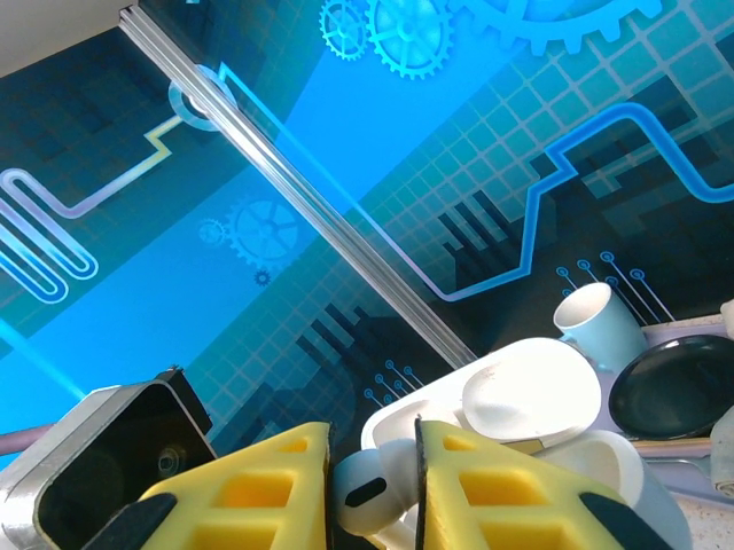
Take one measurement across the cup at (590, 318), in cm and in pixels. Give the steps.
Real span ~ 11.4 cm
Edges: (571, 293), (627, 365)
Span in the image = sqrt((627 - 571)**2 + (365 - 293)**2) = 91 px
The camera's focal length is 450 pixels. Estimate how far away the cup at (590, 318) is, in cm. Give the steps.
Depth = focal length * real span / span in the image = 450 * 11.4 / 91 = 56.4 cm
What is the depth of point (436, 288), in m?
0.876
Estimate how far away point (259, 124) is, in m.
0.857
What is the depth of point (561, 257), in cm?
64.4
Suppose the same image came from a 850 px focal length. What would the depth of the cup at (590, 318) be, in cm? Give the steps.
Depth = focal length * real span / span in the image = 850 * 11.4 / 91 = 106.5 cm
